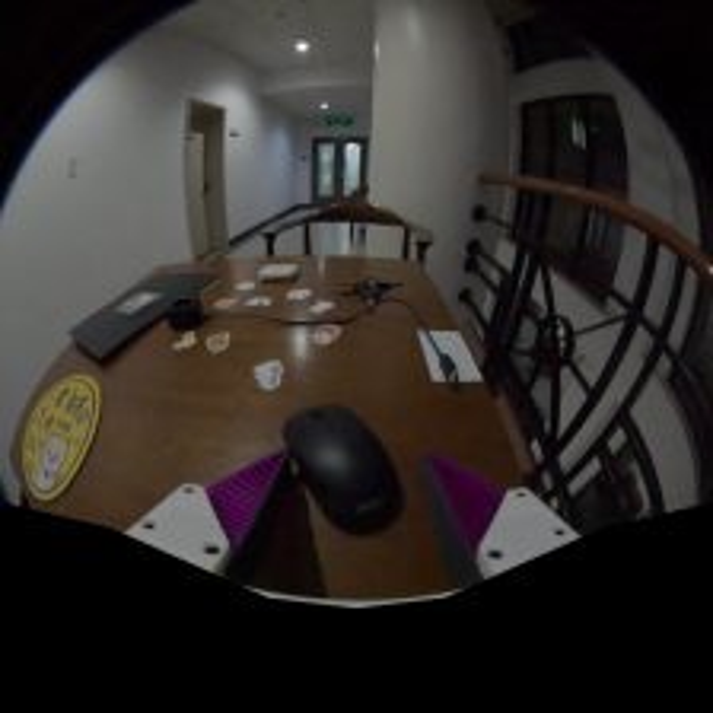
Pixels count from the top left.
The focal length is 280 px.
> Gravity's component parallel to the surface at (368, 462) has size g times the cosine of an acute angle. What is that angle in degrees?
69°.
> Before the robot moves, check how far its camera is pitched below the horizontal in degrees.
36°.
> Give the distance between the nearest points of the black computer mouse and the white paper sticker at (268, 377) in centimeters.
8 centimeters.
